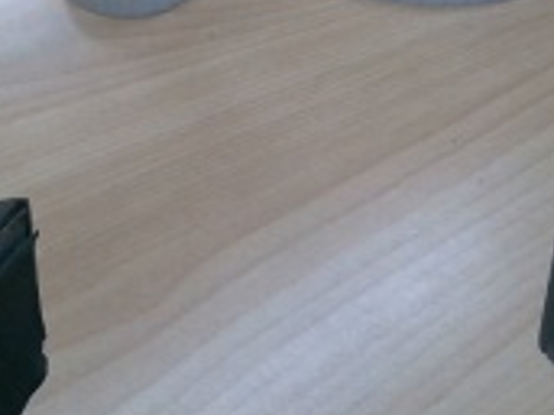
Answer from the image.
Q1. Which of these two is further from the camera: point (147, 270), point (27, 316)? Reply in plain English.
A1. Checking point (147, 270) against point (27, 316), the farther from the camera turns out to be point (147, 270).

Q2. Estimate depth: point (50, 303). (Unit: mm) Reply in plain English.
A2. The distance from the camera to point (50, 303) is 207mm.

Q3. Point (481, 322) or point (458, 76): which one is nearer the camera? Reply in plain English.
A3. In the comparison between point (481, 322) and point (458, 76), the closer to the camera is point (481, 322).

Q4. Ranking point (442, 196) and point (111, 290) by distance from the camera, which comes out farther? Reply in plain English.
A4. Seen from the camera, of point (442, 196) and point (111, 290) the further one is point (442, 196).

